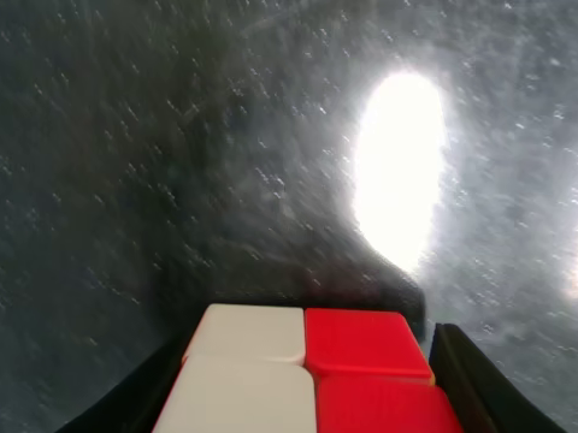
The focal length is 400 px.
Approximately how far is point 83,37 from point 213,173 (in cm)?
4.2

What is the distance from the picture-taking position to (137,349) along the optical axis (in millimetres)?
104

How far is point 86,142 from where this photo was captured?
9.3 centimetres

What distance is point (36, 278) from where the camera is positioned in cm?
9.8

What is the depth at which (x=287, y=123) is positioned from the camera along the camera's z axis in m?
0.096

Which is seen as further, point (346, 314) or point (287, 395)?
point (346, 314)

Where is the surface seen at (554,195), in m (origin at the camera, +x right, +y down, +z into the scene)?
(0.069, -0.005, 0.103)

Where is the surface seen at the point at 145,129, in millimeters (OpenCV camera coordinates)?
(-34, -21, 94)

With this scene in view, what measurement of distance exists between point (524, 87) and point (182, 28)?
8.3cm

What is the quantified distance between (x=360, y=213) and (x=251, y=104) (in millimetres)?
38

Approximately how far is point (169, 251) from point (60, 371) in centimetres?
4.5

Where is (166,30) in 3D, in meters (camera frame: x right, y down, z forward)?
(-0.028, -0.043, 0.090)

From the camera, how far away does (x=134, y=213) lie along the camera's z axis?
0.319 feet

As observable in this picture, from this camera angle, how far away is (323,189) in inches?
3.90

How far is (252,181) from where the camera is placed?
9.8cm

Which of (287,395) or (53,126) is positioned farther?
(53,126)

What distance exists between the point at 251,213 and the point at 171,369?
1.63 inches

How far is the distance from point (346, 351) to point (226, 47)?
0.073 metres

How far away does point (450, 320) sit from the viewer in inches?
4.26

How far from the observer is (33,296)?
3.91 inches

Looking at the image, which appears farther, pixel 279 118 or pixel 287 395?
pixel 279 118
